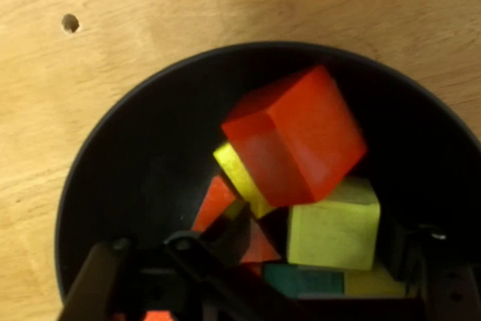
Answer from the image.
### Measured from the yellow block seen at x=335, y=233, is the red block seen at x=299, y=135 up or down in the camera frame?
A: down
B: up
B: up

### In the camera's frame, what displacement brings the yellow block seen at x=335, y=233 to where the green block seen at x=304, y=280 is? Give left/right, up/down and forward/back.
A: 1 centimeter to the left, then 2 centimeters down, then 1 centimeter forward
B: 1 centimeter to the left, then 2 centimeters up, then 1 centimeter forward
A: 1 centimeter to the left, then 2 centimeters down, then 1 centimeter forward

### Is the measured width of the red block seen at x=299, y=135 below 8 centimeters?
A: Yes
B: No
A: Yes

